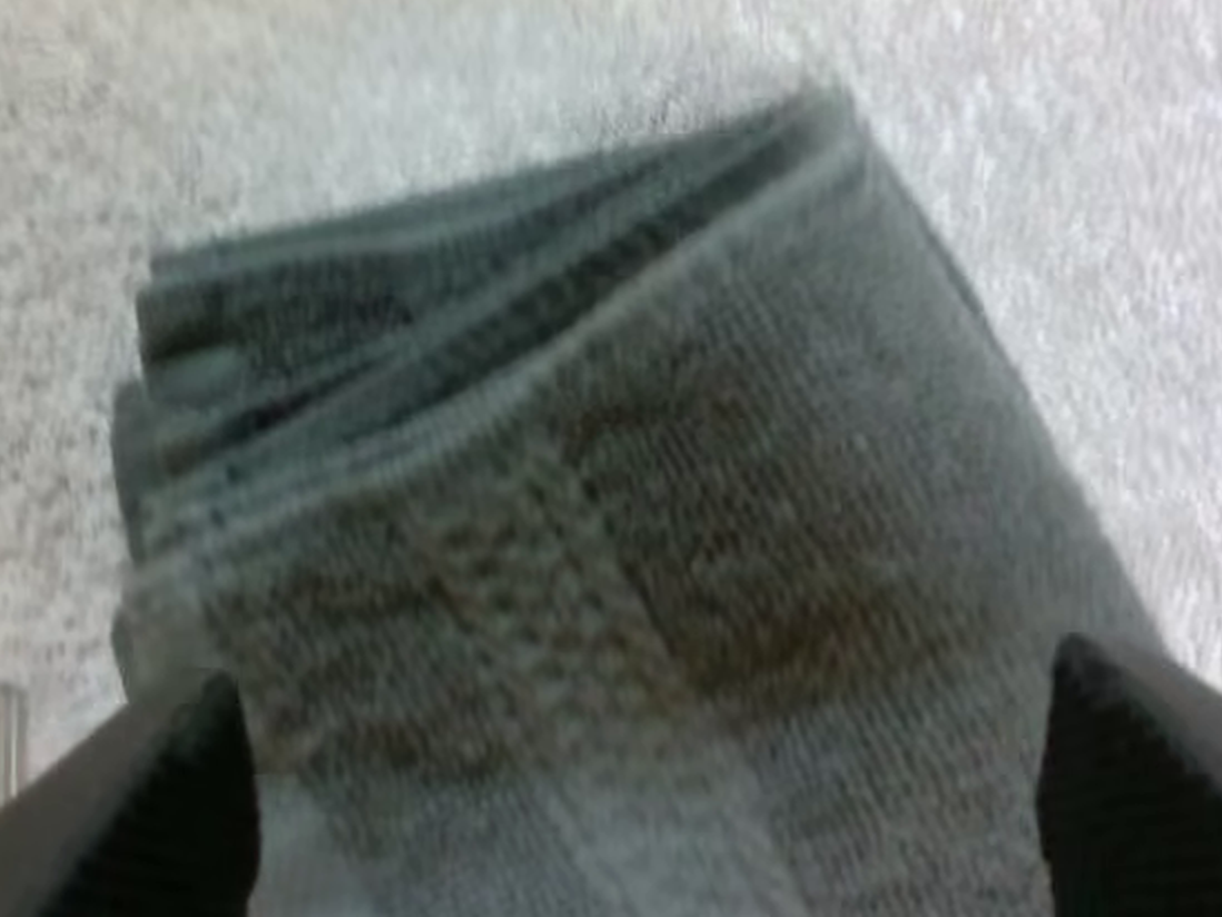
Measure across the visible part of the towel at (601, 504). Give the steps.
True size ≈ 15.6 cm
Edge pixels: (123, 504), (1085, 504)
Apparent size = 1085 - 123 = 962 px
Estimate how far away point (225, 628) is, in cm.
19.3
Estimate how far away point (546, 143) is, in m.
0.25
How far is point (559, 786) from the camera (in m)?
0.19
